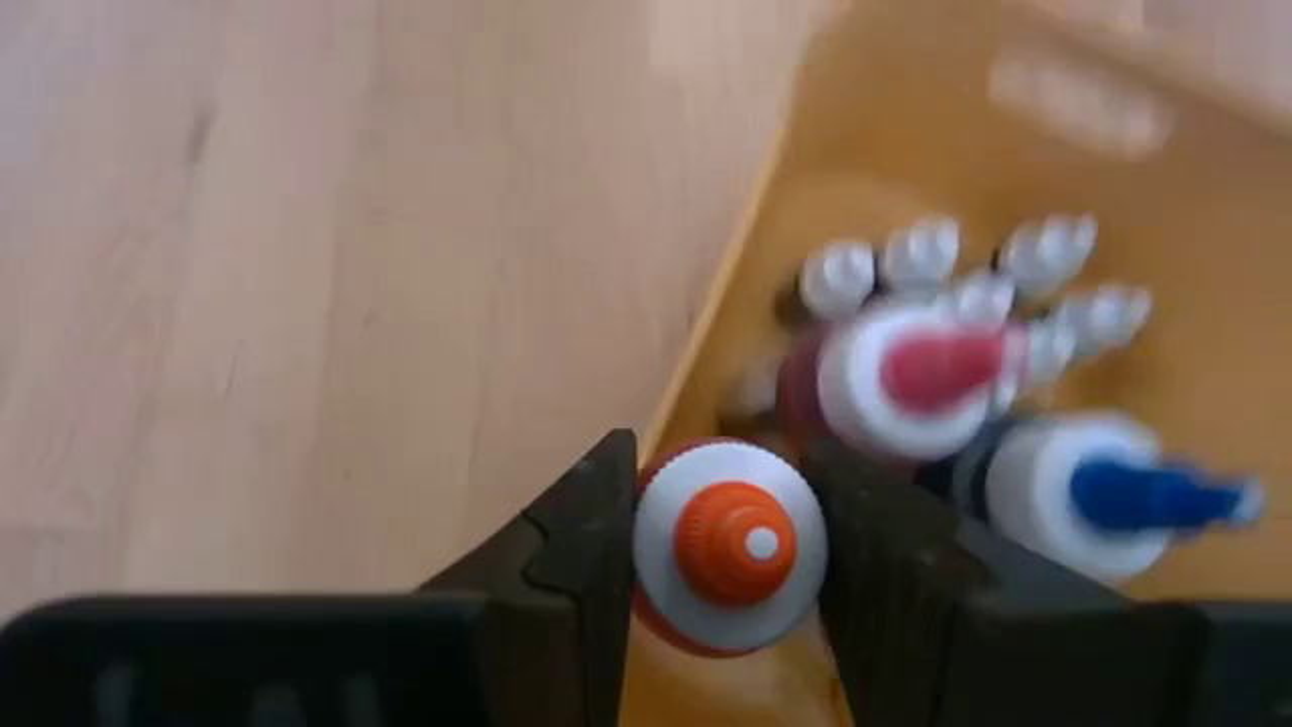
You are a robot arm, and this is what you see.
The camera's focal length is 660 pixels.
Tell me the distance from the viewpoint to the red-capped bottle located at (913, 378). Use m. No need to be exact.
~0.11 m.
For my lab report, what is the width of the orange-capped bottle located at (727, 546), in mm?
~25 mm.
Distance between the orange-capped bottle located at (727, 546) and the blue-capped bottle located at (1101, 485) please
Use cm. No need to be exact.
~7 cm.
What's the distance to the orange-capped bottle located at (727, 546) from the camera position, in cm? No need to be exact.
~8 cm.
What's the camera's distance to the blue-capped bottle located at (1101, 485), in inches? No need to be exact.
~4 in.
